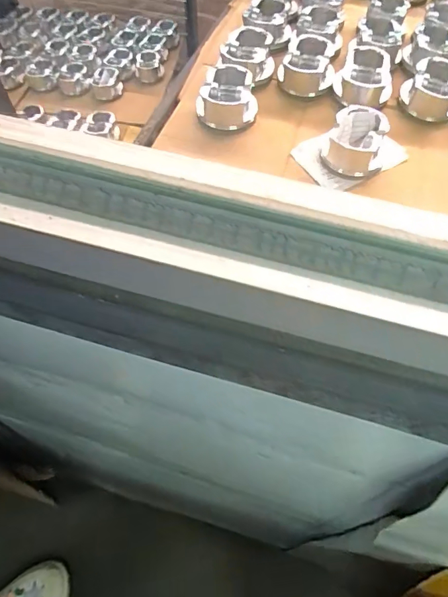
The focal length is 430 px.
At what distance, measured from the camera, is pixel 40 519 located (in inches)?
41.47

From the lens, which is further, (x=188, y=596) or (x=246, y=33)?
(x=188, y=596)

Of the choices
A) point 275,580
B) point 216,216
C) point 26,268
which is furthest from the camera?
point 275,580

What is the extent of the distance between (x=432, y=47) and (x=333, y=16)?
0.588ft

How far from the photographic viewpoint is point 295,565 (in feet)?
3.158

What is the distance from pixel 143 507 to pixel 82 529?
0.444 feet

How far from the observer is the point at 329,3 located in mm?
717

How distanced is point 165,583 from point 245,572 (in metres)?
0.168

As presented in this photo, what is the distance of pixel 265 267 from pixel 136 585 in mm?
1069

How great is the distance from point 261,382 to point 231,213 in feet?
0.299

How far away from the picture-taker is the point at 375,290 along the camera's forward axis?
0.132m

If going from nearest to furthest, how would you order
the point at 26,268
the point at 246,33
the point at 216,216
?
the point at 216,216
the point at 26,268
the point at 246,33

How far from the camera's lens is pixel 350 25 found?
0.764 metres

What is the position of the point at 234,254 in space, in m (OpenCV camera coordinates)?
(0.004, -0.015, 0.137)

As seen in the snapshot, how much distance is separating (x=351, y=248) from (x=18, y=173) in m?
0.114

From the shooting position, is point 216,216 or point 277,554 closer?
point 216,216

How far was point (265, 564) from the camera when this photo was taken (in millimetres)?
985

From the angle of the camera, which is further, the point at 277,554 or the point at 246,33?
the point at 277,554

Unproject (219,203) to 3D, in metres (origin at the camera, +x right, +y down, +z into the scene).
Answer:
(-0.001, -0.031, 0.135)

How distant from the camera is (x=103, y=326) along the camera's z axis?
0.612 feet

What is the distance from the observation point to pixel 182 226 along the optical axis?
5.53 inches

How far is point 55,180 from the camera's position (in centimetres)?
14.6

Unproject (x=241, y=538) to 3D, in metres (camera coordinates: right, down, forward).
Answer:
(0.041, 0.500, 1.011)
